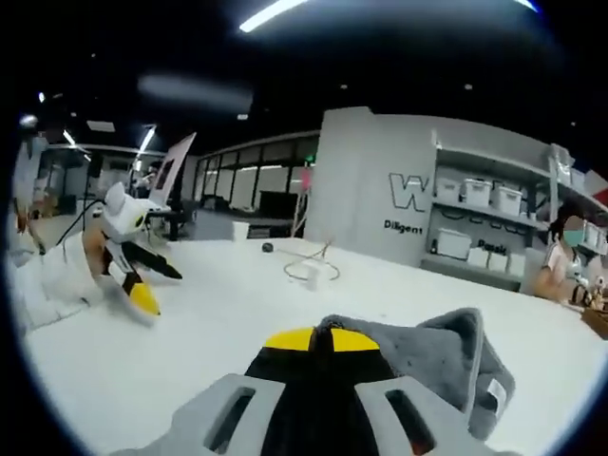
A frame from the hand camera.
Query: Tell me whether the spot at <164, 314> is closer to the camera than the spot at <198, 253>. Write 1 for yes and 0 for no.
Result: 1
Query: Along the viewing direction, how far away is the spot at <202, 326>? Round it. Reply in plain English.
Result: About 0.24 meters.
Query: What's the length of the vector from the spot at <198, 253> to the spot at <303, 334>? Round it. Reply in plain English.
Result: About 0.68 meters.
